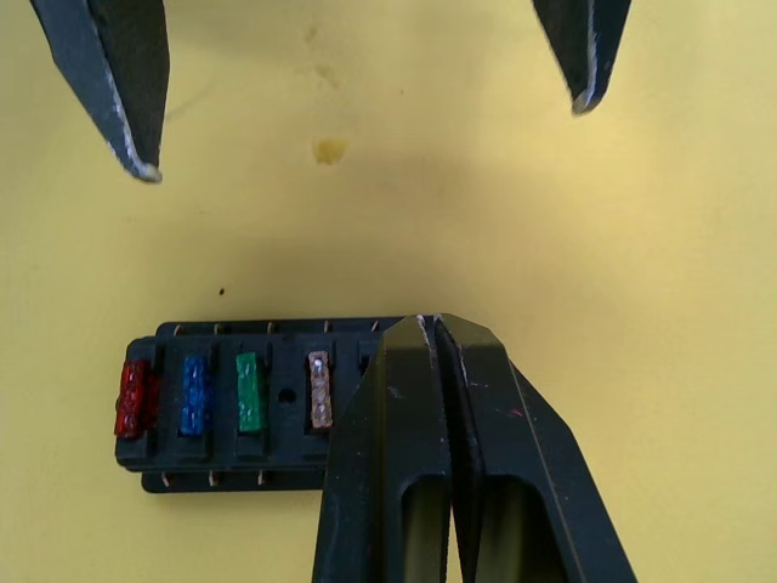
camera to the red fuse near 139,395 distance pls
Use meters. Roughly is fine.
0.13
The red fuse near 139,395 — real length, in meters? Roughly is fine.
0.02
